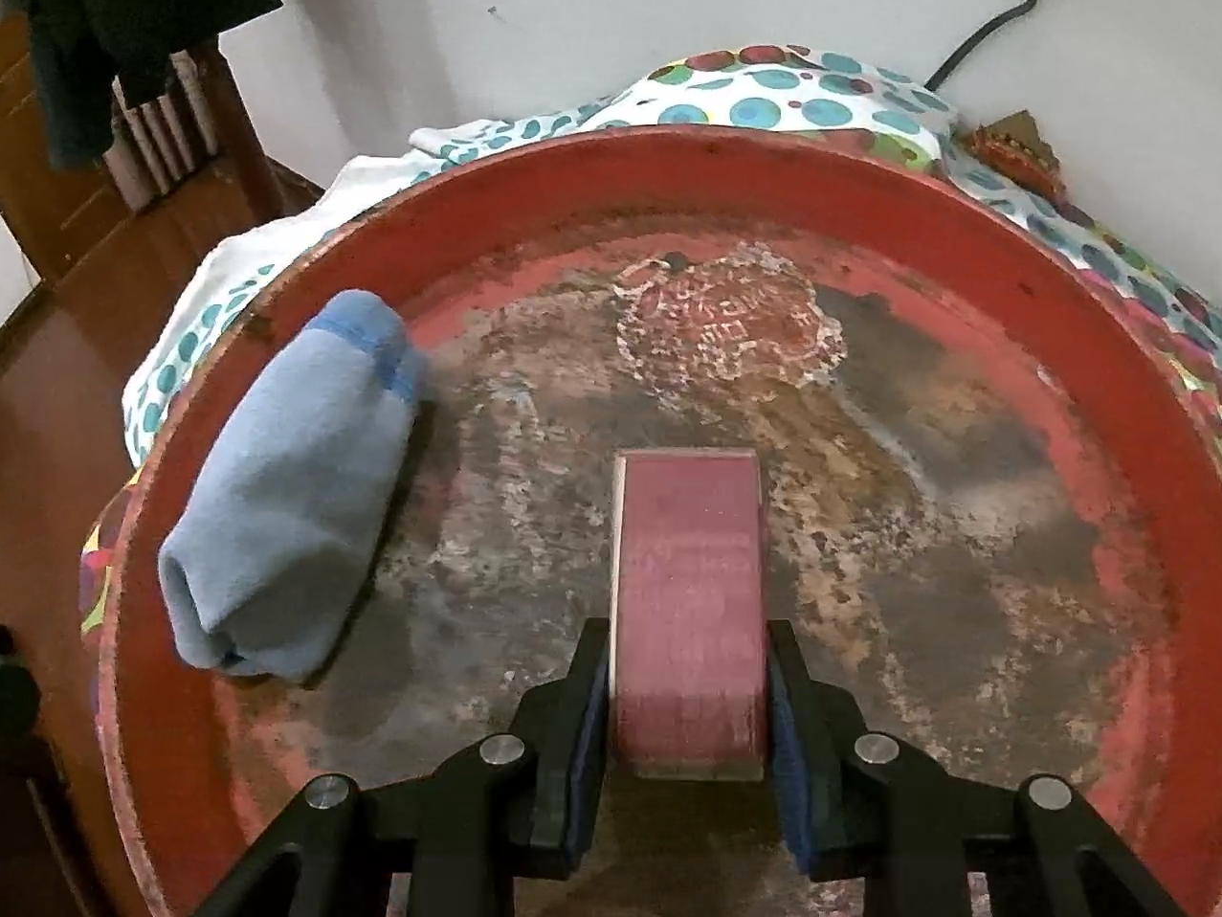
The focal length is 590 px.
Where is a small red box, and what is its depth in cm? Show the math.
Pixel: (689, 604)
Opposite edges: (610, 612), (766, 615)
Apparent size = √((766 - 610)² + (615 - 612)²) = 156 px
Real size ≈ 3.0 cm
Depth = focal length · real size / apparent size = 590 · 3.0 / 156 = 11.3 cm
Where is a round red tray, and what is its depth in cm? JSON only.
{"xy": [1111, 388], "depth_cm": 16.7}
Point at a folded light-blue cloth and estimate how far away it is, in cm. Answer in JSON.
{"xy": [292, 499], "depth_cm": 11.2}
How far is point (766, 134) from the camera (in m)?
0.20
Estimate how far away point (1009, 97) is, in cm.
25.0
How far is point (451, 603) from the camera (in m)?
0.14
